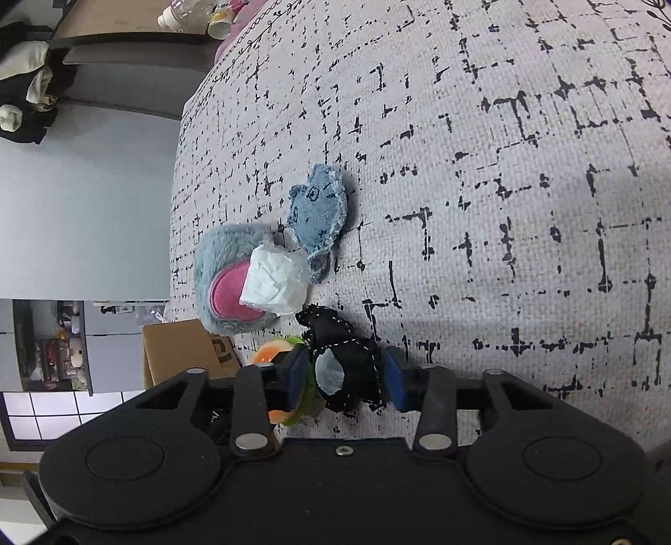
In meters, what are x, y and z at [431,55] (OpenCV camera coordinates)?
(0.047, -0.118, 0.133)

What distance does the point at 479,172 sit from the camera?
0.120 metres

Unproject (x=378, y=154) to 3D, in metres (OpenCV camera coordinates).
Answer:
(0.018, -0.066, 0.160)

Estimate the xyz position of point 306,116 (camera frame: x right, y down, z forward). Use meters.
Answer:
(-0.029, -0.122, 0.216)

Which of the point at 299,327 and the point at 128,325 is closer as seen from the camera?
the point at 299,327

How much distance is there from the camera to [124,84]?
0.889 metres

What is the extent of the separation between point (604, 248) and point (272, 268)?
0.174m

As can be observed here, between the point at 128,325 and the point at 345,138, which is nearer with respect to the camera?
the point at 345,138

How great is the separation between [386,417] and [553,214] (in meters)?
0.130

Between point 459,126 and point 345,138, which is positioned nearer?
point 459,126

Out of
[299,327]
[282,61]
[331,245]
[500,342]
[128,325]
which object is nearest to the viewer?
[500,342]

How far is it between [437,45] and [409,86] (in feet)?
0.099

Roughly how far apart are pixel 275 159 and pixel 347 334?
16.7 cm

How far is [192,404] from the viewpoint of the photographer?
0.225 ft

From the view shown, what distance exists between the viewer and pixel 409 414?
148 millimetres

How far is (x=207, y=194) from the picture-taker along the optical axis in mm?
368

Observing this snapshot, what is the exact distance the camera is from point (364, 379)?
15.1 centimetres

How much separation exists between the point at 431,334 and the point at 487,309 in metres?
0.030

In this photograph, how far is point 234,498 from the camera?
0.040 m

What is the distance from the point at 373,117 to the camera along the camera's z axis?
0.537 feet

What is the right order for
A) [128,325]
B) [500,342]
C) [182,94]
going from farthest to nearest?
1. [128,325]
2. [182,94]
3. [500,342]

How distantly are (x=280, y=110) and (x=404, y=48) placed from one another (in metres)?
0.134

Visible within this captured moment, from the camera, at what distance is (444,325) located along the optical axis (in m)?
0.134
